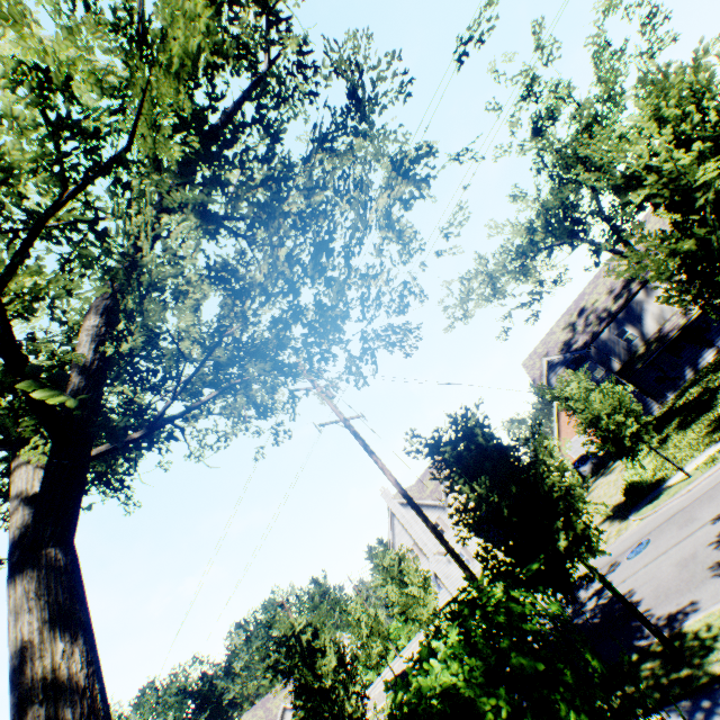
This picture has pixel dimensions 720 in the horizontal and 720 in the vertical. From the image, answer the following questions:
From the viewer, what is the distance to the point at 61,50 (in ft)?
7.18

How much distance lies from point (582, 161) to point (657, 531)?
735 inches

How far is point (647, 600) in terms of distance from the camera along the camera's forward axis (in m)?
9.62

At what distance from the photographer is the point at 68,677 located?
7.43 feet

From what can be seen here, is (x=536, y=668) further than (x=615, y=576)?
No

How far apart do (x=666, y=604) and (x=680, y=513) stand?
555 centimetres

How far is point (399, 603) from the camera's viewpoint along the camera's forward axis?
23.2 meters

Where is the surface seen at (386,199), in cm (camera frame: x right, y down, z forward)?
(35, -211, 474)

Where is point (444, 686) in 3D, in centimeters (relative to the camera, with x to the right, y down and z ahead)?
(87, 335, 369)

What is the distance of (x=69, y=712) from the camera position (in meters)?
2.15

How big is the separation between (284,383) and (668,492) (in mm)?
17229

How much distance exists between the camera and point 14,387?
2.99 m

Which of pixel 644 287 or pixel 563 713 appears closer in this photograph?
pixel 563 713

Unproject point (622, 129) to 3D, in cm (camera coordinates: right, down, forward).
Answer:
(502, -440, 688)

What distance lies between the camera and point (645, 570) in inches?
438

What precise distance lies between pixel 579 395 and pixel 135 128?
18493 millimetres

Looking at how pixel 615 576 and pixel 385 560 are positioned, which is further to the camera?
pixel 385 560

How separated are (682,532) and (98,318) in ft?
52.6

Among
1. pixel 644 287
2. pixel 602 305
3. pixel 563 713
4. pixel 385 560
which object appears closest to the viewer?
pixel 563 713

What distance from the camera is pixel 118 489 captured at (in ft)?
29.6

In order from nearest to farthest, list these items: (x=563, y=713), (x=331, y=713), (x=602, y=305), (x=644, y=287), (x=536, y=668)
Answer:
(x=563, y=713)
(x=536, y=668)
(x=331, y=713)
(x=644, y=287)
(x=602, y=305)

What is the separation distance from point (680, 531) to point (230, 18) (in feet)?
59.1

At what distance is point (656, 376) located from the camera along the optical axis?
28.4 metres
